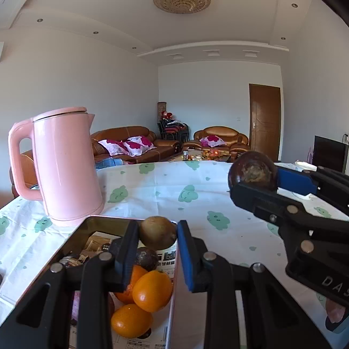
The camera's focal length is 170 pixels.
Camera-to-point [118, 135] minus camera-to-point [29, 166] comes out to 190 centimetres.
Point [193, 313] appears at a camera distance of 13 centimetres.
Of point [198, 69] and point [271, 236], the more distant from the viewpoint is point [198, 69].
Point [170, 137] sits 411 centimetres from the camera.
